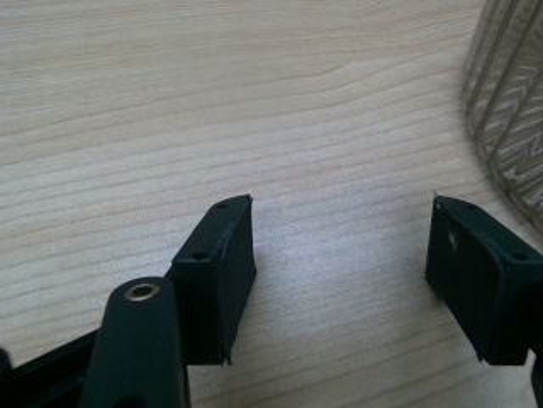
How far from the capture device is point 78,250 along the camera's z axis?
11.8 centimetres

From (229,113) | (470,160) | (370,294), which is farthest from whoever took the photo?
(229,113)

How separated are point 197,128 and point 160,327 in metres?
0.10

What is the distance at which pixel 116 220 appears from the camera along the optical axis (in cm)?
12.3

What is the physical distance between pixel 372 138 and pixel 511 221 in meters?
0.05

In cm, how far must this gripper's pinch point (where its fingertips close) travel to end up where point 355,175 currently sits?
2.3

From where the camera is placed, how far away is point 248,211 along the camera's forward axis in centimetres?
9.2

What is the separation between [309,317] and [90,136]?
4.09 inches

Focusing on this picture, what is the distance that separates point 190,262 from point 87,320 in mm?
56

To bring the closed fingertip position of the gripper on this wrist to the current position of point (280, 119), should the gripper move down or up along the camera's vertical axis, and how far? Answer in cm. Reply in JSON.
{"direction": "up", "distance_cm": 4.0}

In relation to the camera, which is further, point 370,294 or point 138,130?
point 138,130

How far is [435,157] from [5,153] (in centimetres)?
15.4

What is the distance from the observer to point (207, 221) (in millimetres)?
84

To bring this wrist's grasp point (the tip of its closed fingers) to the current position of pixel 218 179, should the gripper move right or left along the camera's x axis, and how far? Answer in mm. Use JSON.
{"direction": "left", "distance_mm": 38}

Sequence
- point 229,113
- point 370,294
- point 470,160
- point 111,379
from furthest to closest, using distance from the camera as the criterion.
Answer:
point 229,113 > point 470,160 > point 370,294 > point 111,379

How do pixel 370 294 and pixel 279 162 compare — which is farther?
pixel 279 162

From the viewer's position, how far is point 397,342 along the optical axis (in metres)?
0.10

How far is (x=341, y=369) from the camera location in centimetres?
9.3

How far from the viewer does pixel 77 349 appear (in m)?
0.07

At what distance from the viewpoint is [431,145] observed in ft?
0.42

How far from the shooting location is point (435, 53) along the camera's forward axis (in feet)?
0.50

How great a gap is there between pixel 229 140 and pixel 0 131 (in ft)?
0.28

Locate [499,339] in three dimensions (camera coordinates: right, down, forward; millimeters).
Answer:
(44, 26, 66)

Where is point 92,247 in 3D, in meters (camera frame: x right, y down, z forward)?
(-0.055, 0.013, 0.118)

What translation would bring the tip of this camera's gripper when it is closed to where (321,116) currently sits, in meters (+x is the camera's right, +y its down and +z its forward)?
(-0.001, -0.041, 0.027)

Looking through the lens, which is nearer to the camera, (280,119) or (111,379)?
(111,379)

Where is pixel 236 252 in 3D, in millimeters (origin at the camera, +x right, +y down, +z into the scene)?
(-7, 10, 81)
